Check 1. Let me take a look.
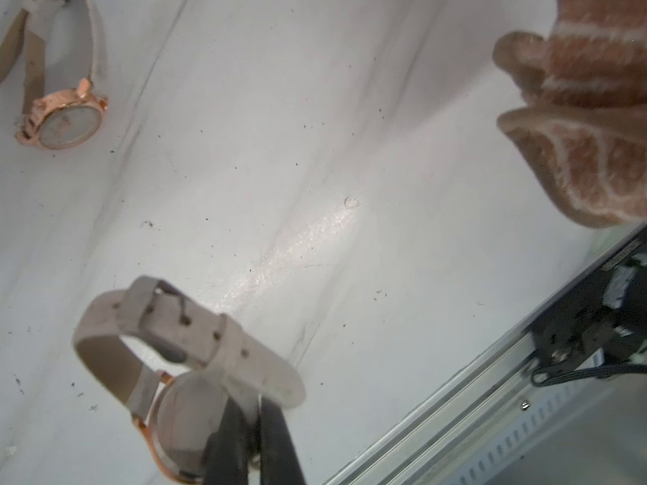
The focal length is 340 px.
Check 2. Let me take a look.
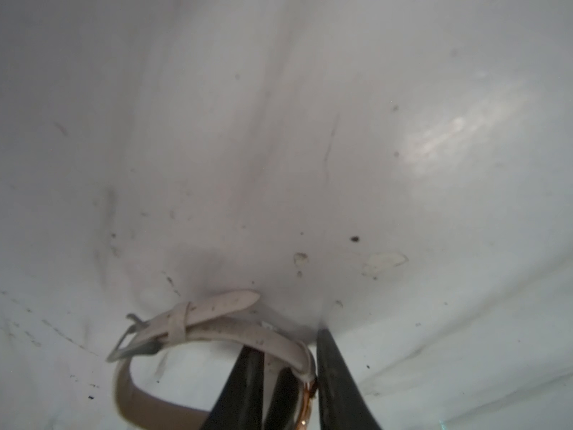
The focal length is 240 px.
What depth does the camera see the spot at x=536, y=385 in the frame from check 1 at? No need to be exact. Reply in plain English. It's 35 cm away.
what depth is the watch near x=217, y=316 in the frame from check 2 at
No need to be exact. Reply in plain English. I'd estimate 8 cm.
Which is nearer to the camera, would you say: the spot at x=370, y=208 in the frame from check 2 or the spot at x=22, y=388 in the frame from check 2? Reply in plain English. The spot at x=370, y=208 in the frame from check 2 is closer to the camera.
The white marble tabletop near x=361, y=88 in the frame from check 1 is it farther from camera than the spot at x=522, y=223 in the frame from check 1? No
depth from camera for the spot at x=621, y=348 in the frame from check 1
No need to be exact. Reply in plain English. 37 cm, roughly.
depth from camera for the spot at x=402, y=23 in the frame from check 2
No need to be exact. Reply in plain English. Looks like 4 cm.
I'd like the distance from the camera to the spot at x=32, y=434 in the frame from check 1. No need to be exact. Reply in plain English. 16 cm or so.
